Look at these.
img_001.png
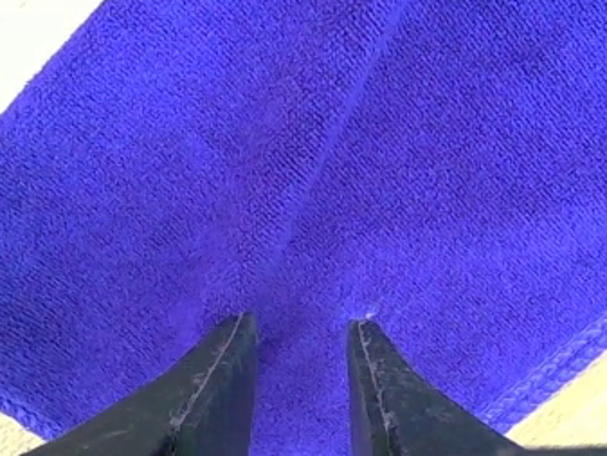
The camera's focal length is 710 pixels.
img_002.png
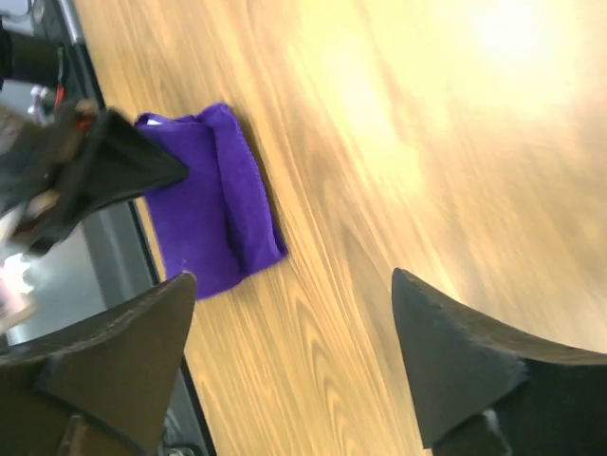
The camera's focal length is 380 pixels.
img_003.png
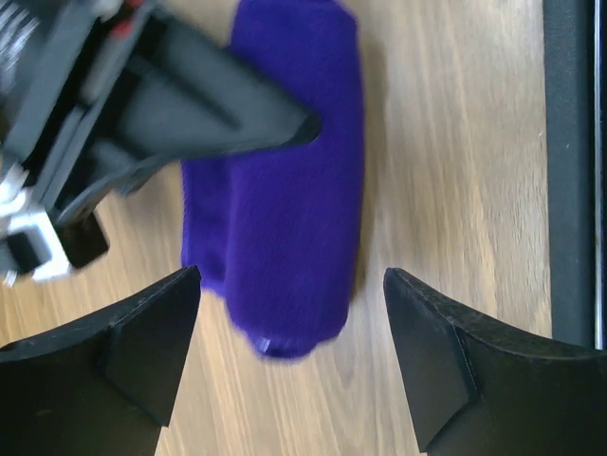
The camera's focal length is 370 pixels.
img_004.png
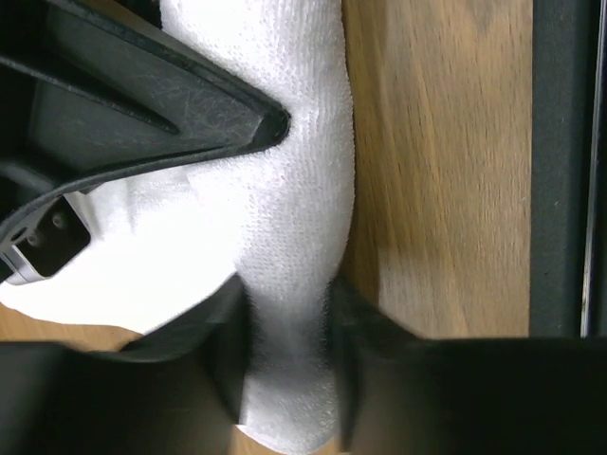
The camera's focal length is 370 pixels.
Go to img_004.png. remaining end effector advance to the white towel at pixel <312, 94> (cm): 3.1
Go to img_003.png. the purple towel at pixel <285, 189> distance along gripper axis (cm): 4.3
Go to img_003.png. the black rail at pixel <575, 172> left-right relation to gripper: right
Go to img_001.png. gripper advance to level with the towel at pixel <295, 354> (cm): 1.1
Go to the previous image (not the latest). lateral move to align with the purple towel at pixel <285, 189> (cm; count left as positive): 0.4
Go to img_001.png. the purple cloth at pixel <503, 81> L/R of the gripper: right
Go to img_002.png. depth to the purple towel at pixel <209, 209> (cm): 33.1
